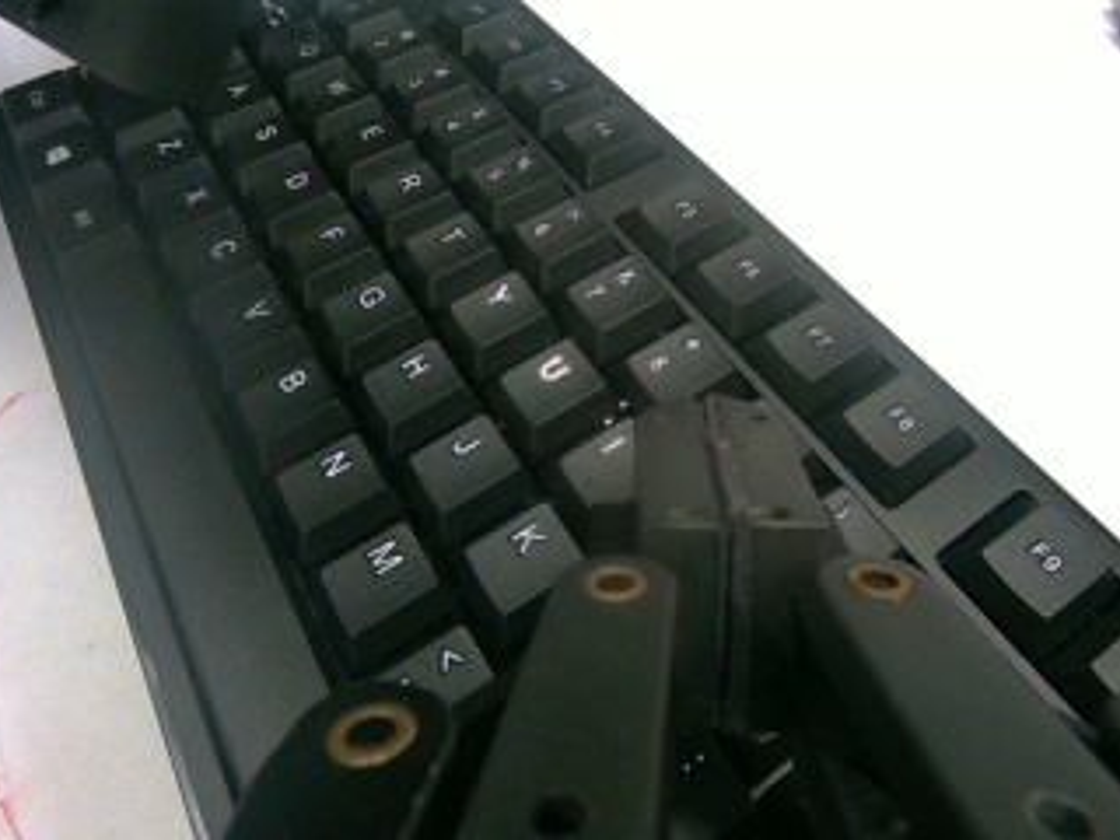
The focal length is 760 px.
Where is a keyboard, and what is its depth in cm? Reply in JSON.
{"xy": [390, 264], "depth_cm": 14.7}
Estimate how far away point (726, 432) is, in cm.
9.1
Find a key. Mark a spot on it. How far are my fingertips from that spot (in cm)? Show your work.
Where the fingertips would meet: pixel (692, 463), depth: about 11.2 cm
Key: pixel (467, 481), depth: about 11.6 cm
Ahead = object depth - fingertip depth = 11.6 - 11.2 = 0.4 cm
Right of the fingertips: about -3.4 cm
Down from the fingertips: about 0.3 cm
Total distance = sqrt(ahead^2 + right^2 + down^2) = sqrt(0.4^2 + (-3.4)^2 + 0.3^2) = 3.4 cm
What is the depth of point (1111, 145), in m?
0.185
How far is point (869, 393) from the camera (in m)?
0.123
